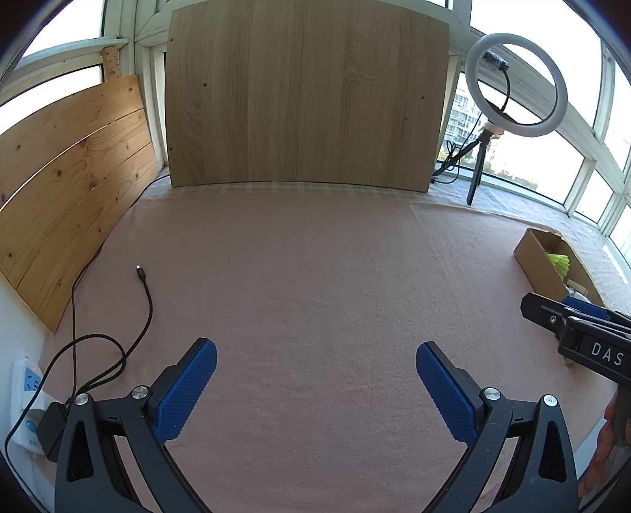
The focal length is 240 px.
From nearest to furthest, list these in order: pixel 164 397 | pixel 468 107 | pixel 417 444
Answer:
pixel 164 397 < pixel 417 444 < pixel 468 107

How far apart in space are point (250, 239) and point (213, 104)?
27.8 cm

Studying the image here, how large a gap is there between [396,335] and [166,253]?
316mm

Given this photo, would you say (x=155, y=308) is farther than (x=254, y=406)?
Yes

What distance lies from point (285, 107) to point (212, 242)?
10.62 inches

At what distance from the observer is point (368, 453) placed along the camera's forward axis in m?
0.159

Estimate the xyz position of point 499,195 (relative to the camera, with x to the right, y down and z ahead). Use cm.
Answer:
(55.3, -22.0, 56.1)

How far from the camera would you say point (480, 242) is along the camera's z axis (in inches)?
14.71

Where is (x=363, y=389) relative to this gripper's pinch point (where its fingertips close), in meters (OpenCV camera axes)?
(0.043, 0.076, 0.070)

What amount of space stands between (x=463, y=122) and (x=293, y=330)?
0.625 meters

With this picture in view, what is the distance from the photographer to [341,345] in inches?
9.12

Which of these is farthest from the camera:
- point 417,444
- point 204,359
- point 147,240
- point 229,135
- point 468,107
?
point 468,107

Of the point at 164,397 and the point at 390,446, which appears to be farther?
the point at 390,446

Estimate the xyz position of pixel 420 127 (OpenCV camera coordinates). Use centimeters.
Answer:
(20.6, -27.9, 39.2)

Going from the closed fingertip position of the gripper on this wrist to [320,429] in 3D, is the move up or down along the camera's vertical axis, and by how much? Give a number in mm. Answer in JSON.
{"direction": "down", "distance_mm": 101}

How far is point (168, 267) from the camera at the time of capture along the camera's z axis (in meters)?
0.281

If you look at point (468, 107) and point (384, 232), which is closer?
point (384, 232)

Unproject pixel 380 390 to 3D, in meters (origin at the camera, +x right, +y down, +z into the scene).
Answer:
(0.059, 0.113, 0.200)

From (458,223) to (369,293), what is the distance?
273 millimetres

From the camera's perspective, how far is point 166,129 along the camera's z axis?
353mm

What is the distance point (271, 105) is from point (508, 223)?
577 millimetres

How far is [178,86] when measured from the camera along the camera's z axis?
0.305m

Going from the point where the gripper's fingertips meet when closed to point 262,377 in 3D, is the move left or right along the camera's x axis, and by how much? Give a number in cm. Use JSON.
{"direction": "left", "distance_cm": 5.0}

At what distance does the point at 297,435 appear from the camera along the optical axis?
0.169 m

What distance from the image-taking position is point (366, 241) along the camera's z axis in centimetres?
34.2

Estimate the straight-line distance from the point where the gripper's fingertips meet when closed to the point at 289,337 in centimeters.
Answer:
11.1

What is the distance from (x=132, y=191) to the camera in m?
0.376
